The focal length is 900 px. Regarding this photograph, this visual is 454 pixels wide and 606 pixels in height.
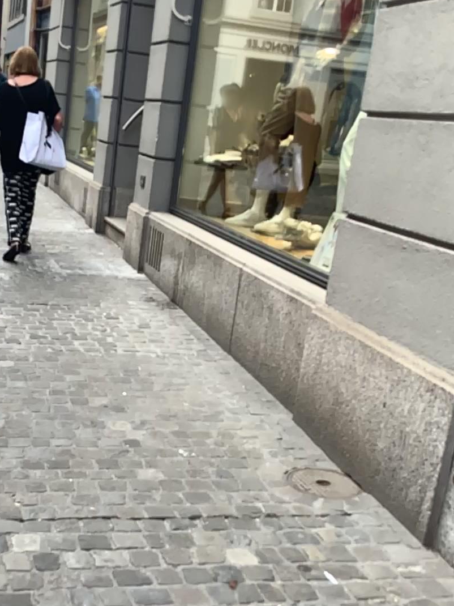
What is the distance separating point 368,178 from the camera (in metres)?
3.68

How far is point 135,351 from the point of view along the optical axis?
189 inches

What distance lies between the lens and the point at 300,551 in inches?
112

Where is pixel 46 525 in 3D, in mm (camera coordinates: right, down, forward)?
(-572, 707, 2779)

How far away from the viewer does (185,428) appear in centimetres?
381

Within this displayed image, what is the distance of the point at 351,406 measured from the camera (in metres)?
3.56

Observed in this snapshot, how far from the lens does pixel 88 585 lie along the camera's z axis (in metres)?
2.47

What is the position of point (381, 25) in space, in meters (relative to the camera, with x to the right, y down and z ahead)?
(0.59, -1.06, 3.63)

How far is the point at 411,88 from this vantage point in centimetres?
341

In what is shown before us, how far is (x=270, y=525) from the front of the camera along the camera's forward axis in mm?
2998

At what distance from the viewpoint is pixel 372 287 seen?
3.57 metres
